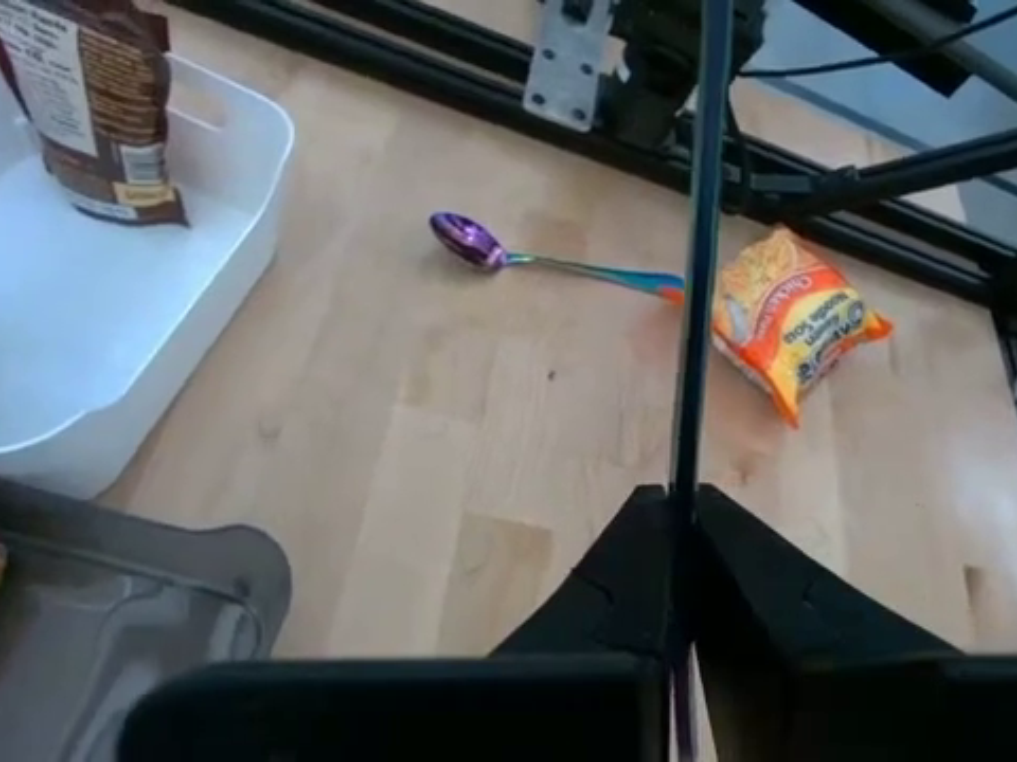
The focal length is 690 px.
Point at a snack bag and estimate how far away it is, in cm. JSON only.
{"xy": [795, 318], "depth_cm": 44.7}
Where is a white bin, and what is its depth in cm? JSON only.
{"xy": [79, 305], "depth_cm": 31.9}
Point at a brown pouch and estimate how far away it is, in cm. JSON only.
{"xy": [79, 49], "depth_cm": 26.9}
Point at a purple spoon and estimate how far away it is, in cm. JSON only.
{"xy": [460, 233], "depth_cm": 39.9}
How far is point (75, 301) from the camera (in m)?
0.319
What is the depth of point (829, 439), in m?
0.460
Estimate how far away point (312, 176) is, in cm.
40.5
